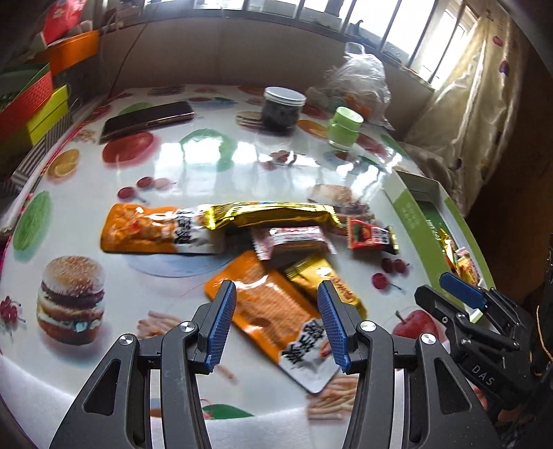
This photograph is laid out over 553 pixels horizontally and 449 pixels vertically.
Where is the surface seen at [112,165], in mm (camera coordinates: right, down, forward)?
(-209, -86, 205)

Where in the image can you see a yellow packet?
[325,279]

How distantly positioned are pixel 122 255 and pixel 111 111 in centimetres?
36.5

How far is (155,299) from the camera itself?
14.0 centimetres

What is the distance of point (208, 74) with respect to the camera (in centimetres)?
42.5

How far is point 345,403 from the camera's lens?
12.2cm

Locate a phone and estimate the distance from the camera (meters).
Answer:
[148,117], 0.269 meters

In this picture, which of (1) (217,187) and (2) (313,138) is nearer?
(1) (217,187)

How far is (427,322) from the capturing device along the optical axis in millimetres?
179

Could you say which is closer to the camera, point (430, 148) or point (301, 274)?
point (301, 274)

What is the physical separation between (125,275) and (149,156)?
164mm

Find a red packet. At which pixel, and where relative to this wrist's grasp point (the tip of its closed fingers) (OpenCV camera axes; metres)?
(372,234), offset (0.104, -0.032, 0.081)

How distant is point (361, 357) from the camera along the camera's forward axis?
0.204 feet

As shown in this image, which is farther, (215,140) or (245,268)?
(215,140)

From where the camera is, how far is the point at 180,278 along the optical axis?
0.156 meters

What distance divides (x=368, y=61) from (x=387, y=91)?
0.089 metres

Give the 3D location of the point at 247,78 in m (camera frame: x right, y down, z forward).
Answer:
(-0.073, -0.413, 0.460)

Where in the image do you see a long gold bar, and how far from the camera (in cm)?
(269,214), 18.8 cm

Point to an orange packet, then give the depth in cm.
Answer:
(277, 310), 15.2 cm

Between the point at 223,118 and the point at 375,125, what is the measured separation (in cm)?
42.2

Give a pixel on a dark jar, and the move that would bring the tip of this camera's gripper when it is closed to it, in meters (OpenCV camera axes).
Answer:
(282, 110), offset (0.013, -0.234, 0.177)

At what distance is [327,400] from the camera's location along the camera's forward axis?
123 millimetres

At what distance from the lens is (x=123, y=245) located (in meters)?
0.152
